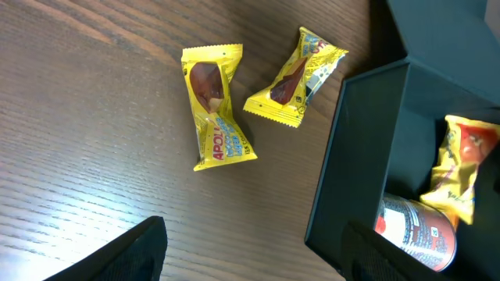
Were the lettered packet at (214, 105) and the tilted packet at (296, 78) swapped, would the camera then see the tilted packet at (296, 78) to the right or left of the lettered packet at (214, 105)?
left
For someone standing opposite the camera and facing it, is the lettered packet at (214, 105) to their right or left of the tilted packet at (296, 78)?
right
